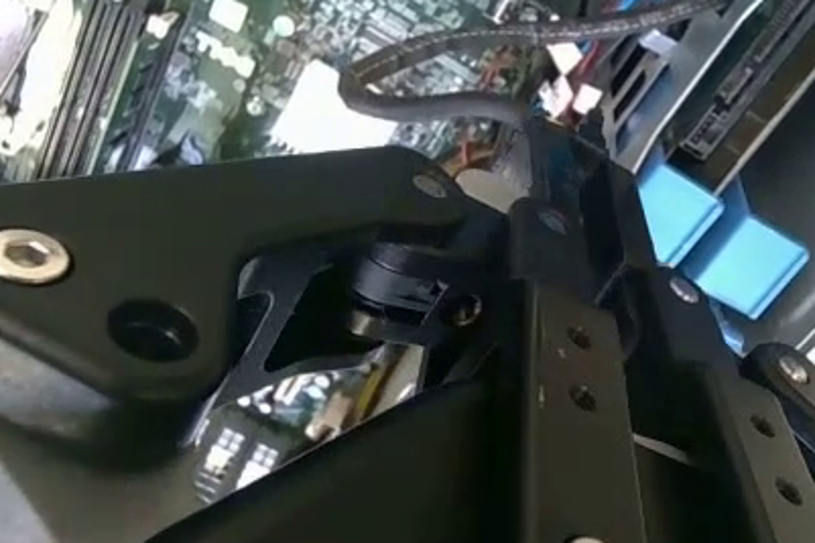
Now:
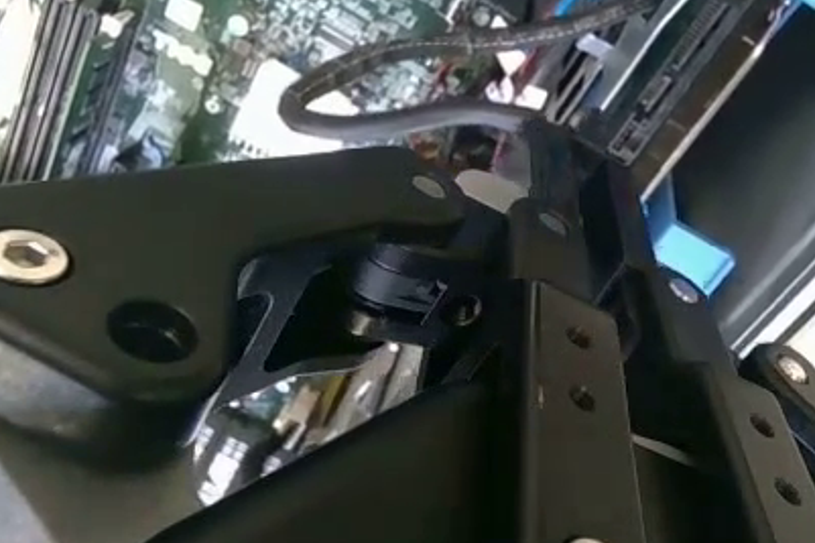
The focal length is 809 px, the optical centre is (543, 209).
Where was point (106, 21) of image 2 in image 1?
[153, 21]
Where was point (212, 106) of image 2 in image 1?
[253, 108]
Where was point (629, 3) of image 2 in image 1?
[697, 0]
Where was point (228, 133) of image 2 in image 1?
[269, 135]
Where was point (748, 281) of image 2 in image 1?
[814, 276]
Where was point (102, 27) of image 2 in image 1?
[148, 28]
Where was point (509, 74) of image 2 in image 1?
[564, 72]
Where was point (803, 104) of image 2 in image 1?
out of view
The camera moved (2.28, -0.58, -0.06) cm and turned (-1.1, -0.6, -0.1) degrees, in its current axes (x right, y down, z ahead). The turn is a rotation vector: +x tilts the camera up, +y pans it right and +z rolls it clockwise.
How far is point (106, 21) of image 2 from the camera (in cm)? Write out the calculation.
In image 1: (153, 21)
Lens distortion: small
With the camera's turn undone = (153, 21) rotated by (1.1, 0.6, 0.1) degrees = (162, 5)
Disparity in x = 162 - 106 = 56 px
Pixels from centre = 162 - 543 = -381 px
Depth = (focal length * move right - pixels from centre * move ahead) / disparity = (809 * 2.28 - (-381) * (-0.06)) / 56 = (1844.52 - 22.86) / 56 = 1821.66 / 56 = 32.5 cm
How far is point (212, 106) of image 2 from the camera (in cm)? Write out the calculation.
In image 1: (253, 108)
Lens distortion: small
With the camera's turn undone = (253, 108) rotated by (1.1, 0.6, 0.1) degrees = (262, 92)
Disparity in x = 262 - 212 = 50 px
Pixels from centre = 262 - 543 = -281 px
Depth = (focal length * move right - pixels from centre * move ahead) / disparity = (809 * 2.28 - (-281) * (-0.06)) / 50 = (1844.52 - 16.86) / 50 = 1827.66 / 50 = 36.6 cm
